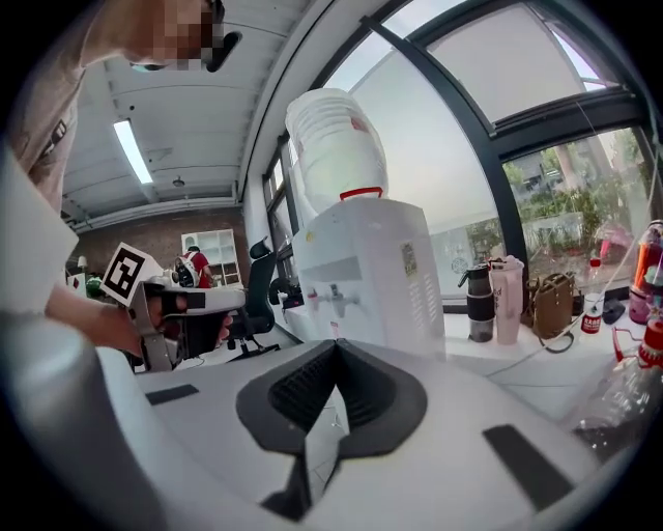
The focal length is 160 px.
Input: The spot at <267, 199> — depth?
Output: 2.46 m
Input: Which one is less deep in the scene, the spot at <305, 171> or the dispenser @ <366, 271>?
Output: The dispenser @ <366, 271>
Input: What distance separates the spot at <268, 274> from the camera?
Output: 1.30 m
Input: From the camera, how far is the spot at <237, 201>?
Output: 2.90 m
